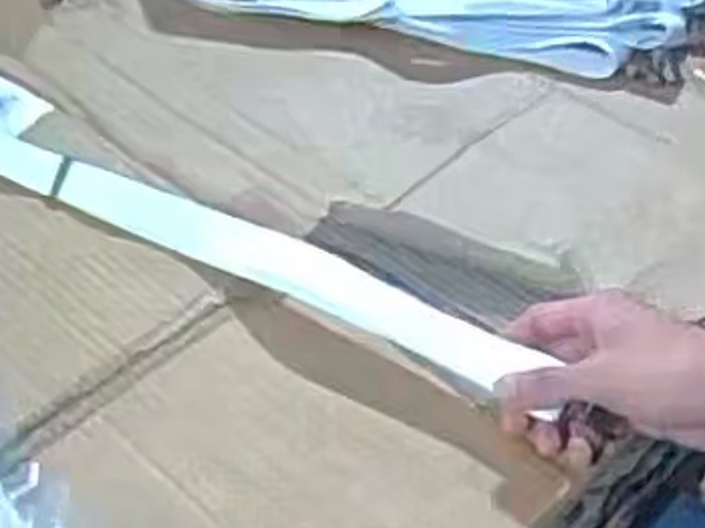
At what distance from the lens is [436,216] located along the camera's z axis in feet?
2.181

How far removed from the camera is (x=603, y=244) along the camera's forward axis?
0.657m

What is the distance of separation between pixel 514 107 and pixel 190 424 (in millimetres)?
302

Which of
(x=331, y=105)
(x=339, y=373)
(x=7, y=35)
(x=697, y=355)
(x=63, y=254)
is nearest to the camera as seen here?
(x=697, y=355)

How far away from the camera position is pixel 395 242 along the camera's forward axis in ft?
2.119

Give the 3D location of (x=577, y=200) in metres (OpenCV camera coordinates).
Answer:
(0.130, -0.037, 0.681)

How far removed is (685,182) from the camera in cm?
68.3

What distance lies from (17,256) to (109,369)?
0.115 m

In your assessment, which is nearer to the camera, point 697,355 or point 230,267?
point 697,355

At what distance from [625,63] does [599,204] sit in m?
0.129

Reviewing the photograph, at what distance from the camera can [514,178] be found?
0.695 m

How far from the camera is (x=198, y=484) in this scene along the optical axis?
0.559 meters

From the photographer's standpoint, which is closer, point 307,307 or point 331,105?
point 307,307

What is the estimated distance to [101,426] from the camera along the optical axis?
593 millimetres

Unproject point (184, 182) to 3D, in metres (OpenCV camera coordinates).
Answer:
(-0.100, -0.049, 0.713)

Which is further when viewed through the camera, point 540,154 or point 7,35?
point 7,35

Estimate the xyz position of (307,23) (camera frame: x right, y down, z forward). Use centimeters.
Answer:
(-3.1, -16.4, 81.4)

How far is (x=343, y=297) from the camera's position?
2.037 feet

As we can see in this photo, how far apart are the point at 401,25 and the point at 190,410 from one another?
32.6 cm

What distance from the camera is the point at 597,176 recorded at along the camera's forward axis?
2.267 ft

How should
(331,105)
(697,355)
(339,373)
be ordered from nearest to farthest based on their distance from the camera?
(697,355) → (339,373) → (331,105)

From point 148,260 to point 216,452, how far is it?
14.4 cm

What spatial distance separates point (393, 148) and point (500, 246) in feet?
0.372
